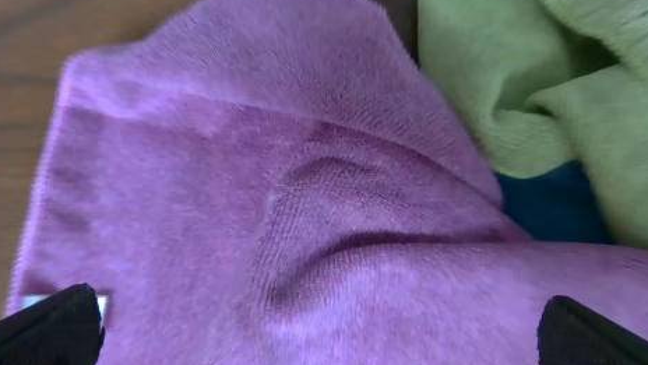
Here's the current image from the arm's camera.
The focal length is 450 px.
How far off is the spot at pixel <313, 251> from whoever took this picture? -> 19.1 centimeters
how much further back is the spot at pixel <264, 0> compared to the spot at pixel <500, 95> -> 3.0 centimeters
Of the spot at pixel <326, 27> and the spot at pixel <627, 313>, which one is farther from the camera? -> the spot at pixel <326, 27>
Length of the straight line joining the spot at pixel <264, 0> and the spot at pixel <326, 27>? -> 3.1 centimeters
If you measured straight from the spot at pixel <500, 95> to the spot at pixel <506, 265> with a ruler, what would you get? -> 6.3 centimeters
